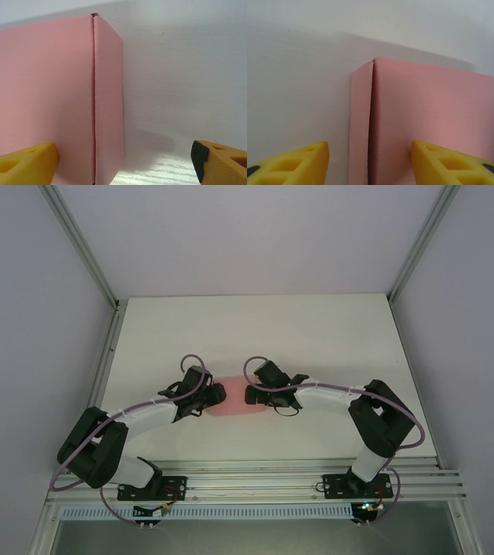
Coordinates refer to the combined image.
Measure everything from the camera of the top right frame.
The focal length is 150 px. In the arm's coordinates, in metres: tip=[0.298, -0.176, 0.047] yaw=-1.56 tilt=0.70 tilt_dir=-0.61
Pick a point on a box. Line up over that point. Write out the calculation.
Box: at (432, 108)
Going straight down, the gripper lands at: (372, 148)
Offset right in the image ≈ 0.044 m
Offset up in the image ≈ 0.025 m
Image right, in the arm's axes = (cos(yaw), sin(yaw)) = (cos(-1.56), sin(-1.56)) = (0.011, -1.000)
Image up, in the arm's axes = (-sin(yaw), cos(yaw)) = (1.000, 0.011)
Move = offset right × image right + offset up × image up = 0.044 × (0.011, -1.000) + 0.025 × (1.000, 0.011) = (0.025, -0.044) m
New position = tip + move = (0.298, -0.176) + (0.025, -0.044) = (0.323, -0.220) m
Distance to move = √(0.025² + (-0.044)²) = 0.051 m
Lined up before moving (within 0.02 m)? 0.051 ≥ 0.02, so no
